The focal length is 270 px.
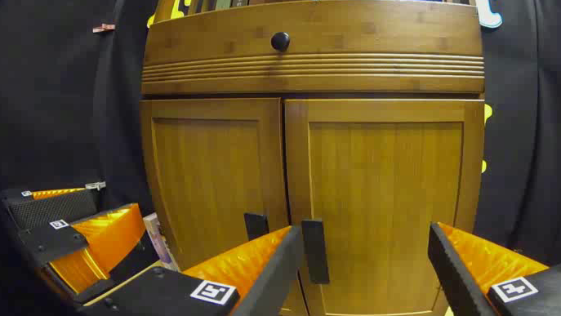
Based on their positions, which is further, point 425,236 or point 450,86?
point 425,236

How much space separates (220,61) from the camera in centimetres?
34.4

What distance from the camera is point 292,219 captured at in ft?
1.229

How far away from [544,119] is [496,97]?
0.262 meters

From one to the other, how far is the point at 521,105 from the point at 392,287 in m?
0.924

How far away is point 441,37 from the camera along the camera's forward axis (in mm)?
252

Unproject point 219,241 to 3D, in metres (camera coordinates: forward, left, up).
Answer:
(0.427, 0.113, -0.162)

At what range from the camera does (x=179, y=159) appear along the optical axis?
1.324ft

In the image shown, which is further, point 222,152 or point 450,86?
point 222,152

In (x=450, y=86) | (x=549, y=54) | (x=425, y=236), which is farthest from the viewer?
(x=549, y=54)

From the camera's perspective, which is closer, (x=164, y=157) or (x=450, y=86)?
(x=450, y=86)

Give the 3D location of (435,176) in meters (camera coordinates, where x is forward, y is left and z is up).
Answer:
(0.301, -0.200, -0.036)

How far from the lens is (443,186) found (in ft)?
0.988

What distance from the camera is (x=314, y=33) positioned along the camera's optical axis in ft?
0.982

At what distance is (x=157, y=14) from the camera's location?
1.274 feet

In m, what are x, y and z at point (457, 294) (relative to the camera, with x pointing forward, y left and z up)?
(0.077, -0.064, -0.070)

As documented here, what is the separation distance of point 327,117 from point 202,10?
45.6cm

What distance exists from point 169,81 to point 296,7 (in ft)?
0.756

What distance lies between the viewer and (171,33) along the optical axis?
36.3 cm

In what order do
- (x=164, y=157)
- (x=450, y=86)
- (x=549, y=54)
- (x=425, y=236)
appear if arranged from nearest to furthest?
(x=450, y=86), (x=425, y=236), (x=164, y=157), (x=549, y=54)

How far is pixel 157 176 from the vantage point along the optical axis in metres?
0.424

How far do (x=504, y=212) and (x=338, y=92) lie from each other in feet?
3.463

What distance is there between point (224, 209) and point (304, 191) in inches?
5.35
